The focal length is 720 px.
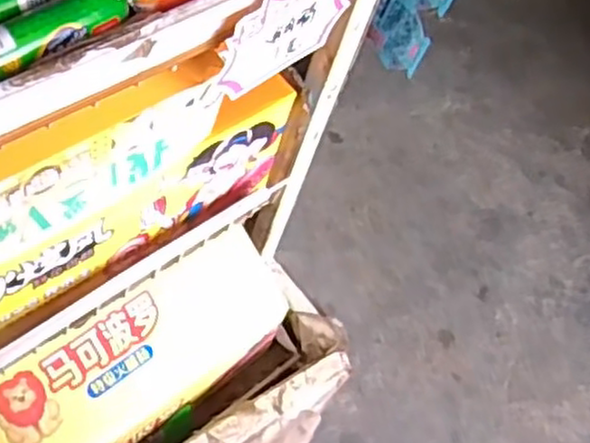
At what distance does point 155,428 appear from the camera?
1.974ft

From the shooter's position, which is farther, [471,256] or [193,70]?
[471,256]

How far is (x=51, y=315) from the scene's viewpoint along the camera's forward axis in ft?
1.570

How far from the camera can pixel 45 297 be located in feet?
1.538

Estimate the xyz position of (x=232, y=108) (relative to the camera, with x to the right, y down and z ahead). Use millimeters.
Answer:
(-42, -75, 471)

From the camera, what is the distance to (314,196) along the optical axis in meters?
1.126

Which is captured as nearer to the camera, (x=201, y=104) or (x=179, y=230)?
(x=201, y=104)

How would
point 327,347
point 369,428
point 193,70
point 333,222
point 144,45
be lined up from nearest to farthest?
point 144,45 < point 193,70 < point 327,347 < point 369,428 < point 333,222

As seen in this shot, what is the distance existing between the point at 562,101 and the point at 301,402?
0.919 m

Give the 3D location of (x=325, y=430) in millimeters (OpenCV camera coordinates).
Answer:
(33, 257, 940)

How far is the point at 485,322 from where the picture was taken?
3.537 feet

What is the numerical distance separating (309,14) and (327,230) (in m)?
0.731

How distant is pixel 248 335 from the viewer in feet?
2.095

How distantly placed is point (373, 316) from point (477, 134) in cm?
41.5

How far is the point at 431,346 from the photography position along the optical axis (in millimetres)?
1040

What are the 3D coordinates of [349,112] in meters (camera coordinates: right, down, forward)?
(0.089, -0.189, 1.249)

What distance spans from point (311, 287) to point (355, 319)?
75 millimetres

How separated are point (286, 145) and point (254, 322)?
0.169m

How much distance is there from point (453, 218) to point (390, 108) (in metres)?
0.224

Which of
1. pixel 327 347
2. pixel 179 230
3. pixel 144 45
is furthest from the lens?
pixel 327 347

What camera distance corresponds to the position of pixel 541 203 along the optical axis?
1.213 metres

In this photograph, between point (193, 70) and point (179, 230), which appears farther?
point (179, 230)

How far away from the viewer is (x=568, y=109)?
1332 millimetres
